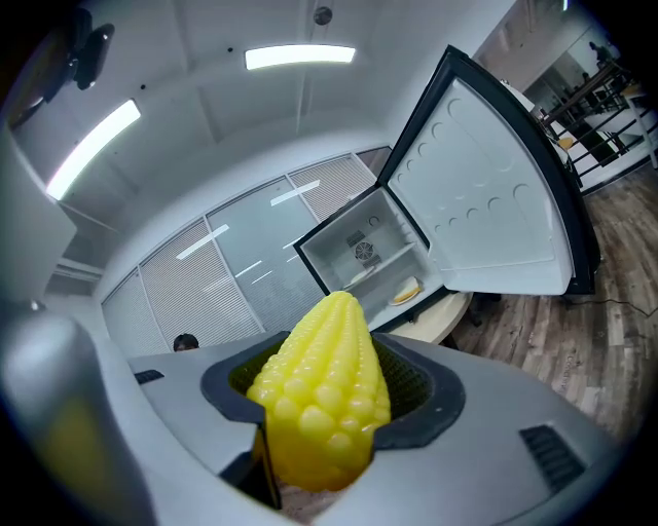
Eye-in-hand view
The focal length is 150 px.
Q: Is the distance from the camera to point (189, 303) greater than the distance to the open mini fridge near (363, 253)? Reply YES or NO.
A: YES
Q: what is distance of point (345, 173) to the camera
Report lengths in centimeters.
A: 202.1
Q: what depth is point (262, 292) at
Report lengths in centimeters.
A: 143.5
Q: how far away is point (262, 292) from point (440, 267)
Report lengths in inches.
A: 57.6
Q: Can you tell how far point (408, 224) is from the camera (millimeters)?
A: 489
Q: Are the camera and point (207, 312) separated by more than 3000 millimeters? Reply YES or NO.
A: NO
